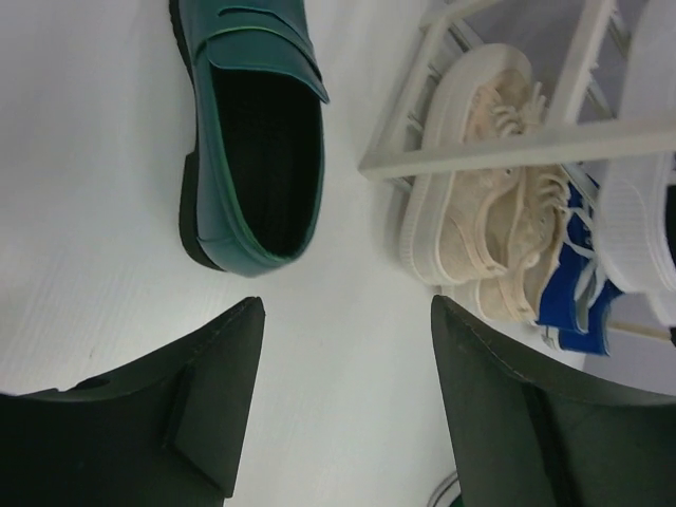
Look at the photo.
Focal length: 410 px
Operator: If someone slid the sneaker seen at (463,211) farther out on the gripper's same side, would it move right or left as seen by the camera?
Robot: Right.
Operator: Sorting detections by x ascending, would the sneaker come after or before an object sitting exactly at the image centre?
Robot: After.
